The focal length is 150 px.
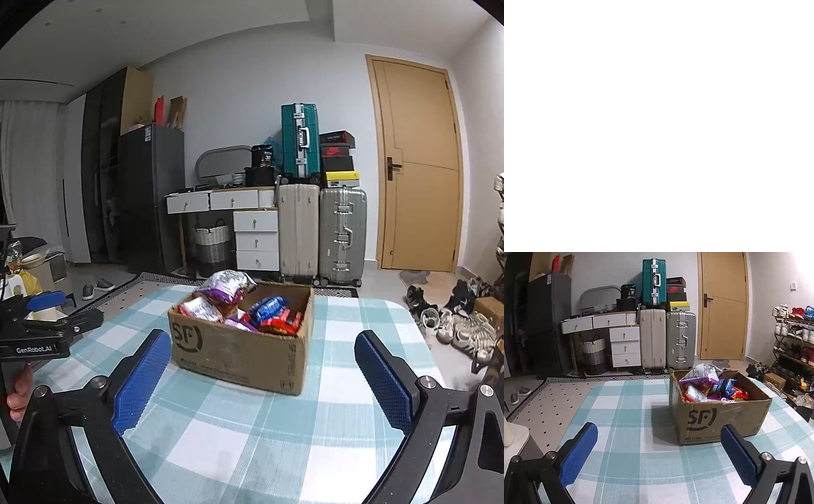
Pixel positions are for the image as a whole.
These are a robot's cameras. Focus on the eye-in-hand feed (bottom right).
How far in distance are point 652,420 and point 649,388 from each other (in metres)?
0.16

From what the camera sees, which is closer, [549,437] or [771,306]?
[549,437]

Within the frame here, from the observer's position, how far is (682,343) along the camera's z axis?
5.428 feet

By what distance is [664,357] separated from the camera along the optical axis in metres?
1.73

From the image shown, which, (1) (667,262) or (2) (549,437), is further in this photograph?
(1) (667,262)

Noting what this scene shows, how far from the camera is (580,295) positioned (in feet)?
5.46

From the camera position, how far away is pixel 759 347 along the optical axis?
6.622 ft

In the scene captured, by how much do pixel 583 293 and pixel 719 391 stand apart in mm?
2152

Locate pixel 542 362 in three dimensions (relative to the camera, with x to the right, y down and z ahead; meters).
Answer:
(-1.578, -0.218, 1.535)

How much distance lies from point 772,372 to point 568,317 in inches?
110.80

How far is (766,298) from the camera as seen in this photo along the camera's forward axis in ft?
5.33

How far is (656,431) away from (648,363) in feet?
4.80

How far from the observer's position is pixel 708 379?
272mm

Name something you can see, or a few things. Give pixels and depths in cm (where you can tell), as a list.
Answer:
- cardboard box (720, 420): 23.9 cm
- table (638, 470): 21.6 cm
- shoe rack (798, 339)
- wooden door (723, 312): 205.5 cm

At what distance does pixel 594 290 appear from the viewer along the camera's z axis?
1.64 metres

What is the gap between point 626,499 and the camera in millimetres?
163

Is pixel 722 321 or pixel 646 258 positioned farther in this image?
pixel 722 321

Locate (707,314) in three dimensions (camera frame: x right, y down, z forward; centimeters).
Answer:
(73.5, -98.0, 204.3)
